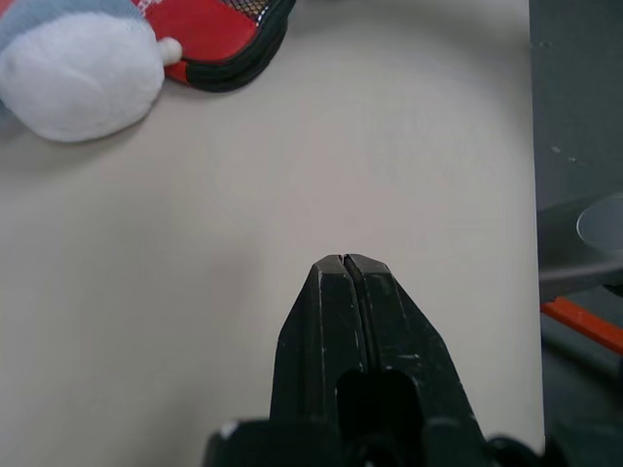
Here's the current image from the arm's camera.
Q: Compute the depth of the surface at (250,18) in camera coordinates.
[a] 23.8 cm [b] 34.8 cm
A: [a] 23.8 cm
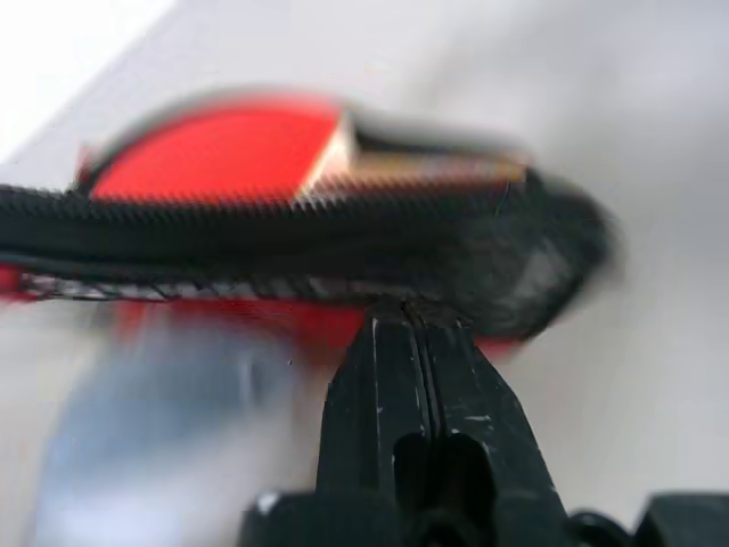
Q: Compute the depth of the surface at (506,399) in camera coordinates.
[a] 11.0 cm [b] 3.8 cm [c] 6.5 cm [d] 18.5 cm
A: [c] 6.5 cm
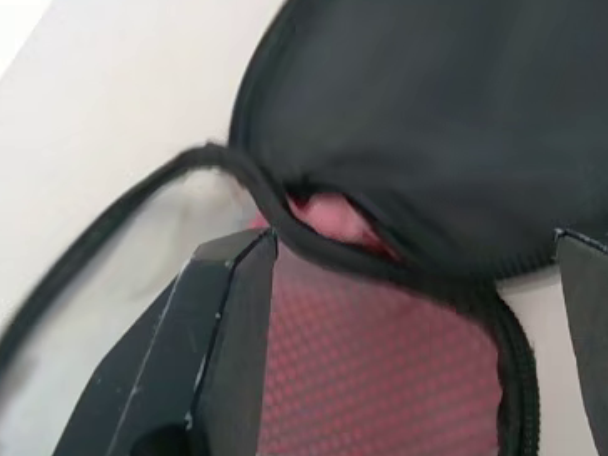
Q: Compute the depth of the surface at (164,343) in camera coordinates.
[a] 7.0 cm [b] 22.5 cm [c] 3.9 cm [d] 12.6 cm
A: [a] 7.0 cm
